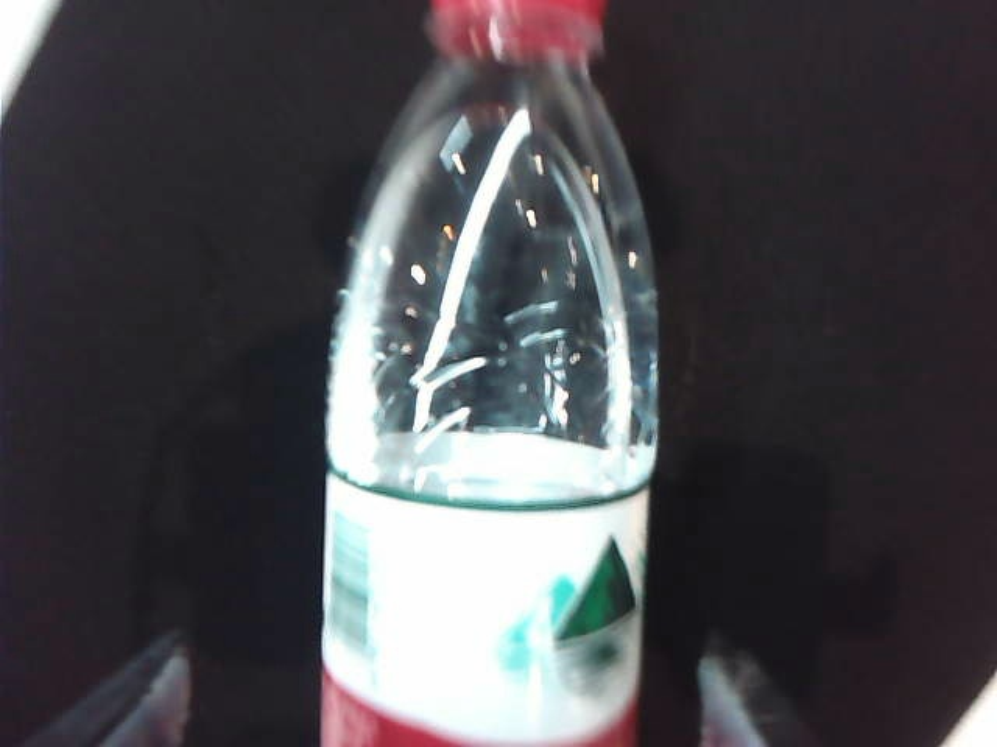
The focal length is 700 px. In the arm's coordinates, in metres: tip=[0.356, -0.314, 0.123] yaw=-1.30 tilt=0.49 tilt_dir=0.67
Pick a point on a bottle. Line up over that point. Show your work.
Bottle: pixel (493, 420)
Where the gripper would land: (475, 608)
Offset right in the image ≈ 0.001 m
Offset up in the image ≈ 0.029 m
Image right, in the arm's axes = (cos(yaw), sin(yaw)) = (cos(-1.30), sin(-1.30)) = (0.267, -0.964)
Image up, in the arm's axes = (-sin(yaw), cos(yaw)) = (0.964, 0.267)
Move = offset right × image right + offset up × image up = 0.001 × (0.267, -0.964) + 0.029 × (0.964, 0.267) = (0.028, 0.007) m
Goal = tip + move = (0.356, -0.314) + (0.028, 0.007) = (0.384, -0.307) m
Length of the move = √(0.028² + 0.007²) = 0.029 m
Lined up to begin with (within 0.02 m)? 0.029 ≥ 0.02, so no
